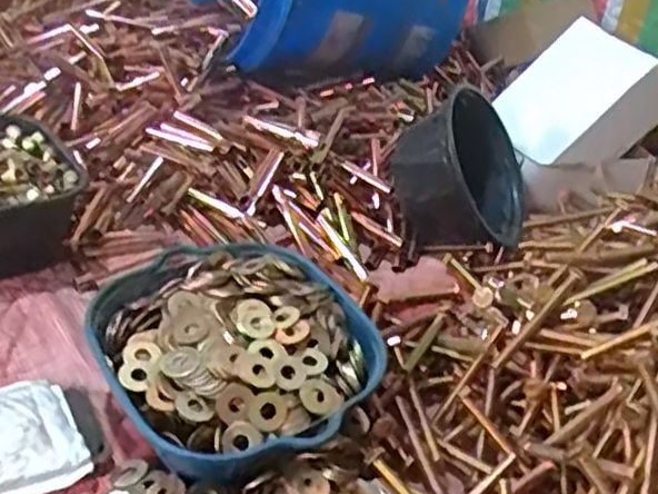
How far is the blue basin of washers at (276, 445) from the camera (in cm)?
55.2
